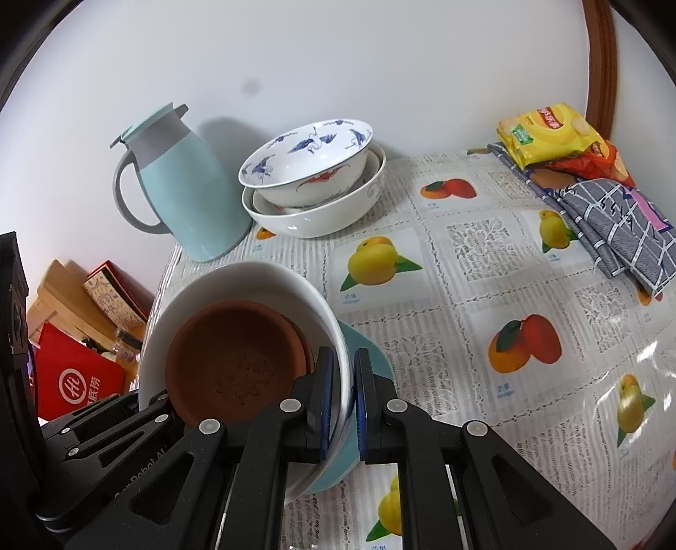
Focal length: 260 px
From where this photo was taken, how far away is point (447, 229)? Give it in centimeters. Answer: 28.4 cm.
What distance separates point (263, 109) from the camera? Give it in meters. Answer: 0.321 m.
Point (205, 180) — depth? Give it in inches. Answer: 11.4 in.
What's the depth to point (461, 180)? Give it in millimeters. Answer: 338 mm.
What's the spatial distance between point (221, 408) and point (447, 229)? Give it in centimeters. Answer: 28.3 cm.
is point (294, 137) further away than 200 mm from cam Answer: Yep.
